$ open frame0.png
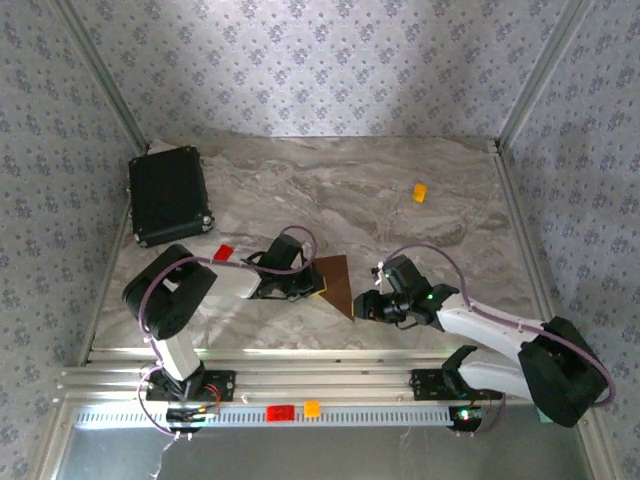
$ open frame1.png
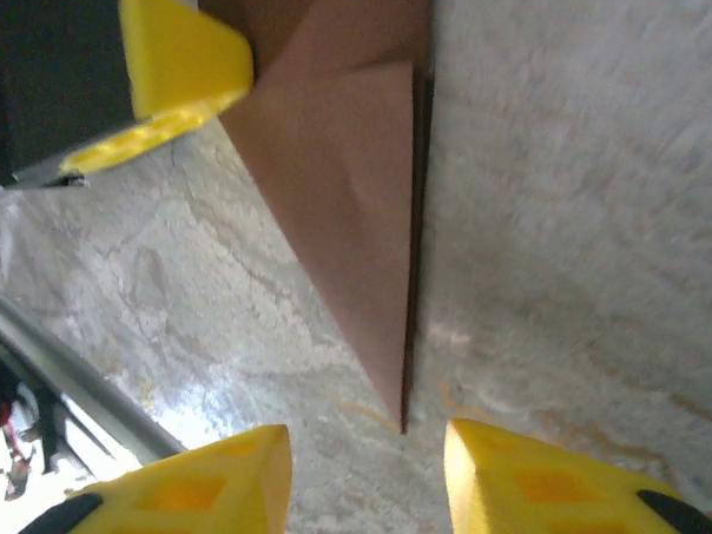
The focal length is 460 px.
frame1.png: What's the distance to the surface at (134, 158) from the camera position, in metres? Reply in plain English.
Roughly 0.201 m from the viewpoint.

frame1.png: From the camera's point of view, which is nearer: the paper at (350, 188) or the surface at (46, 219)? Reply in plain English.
The paper at (350, 188), by the look of it.

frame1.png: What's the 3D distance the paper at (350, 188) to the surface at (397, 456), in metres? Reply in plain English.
Roughly 0.078 m in a straight line.

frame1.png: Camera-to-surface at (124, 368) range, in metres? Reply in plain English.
Depth: 0.242 m.

